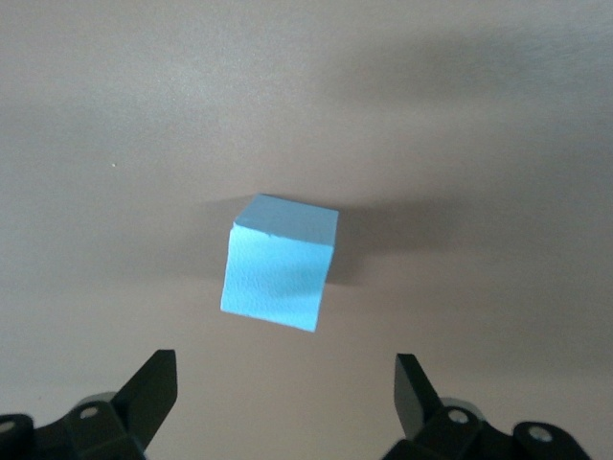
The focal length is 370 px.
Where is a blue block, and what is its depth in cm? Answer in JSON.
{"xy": [281, 273], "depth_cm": 21.3}
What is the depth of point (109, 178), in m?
0.259
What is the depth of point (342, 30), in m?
0.209
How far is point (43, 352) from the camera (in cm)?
33.0
